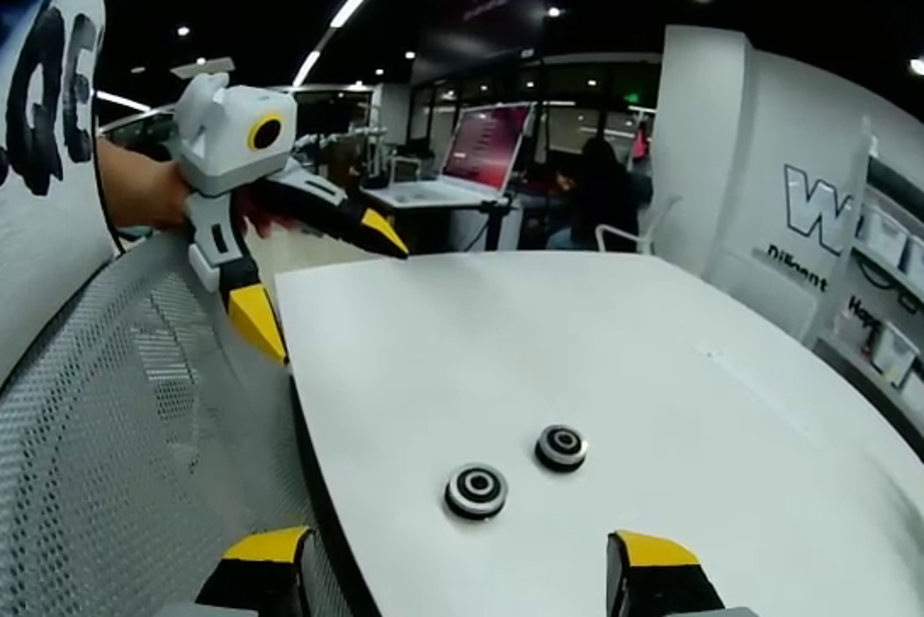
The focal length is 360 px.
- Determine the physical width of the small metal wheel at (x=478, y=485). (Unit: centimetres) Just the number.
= 4.2
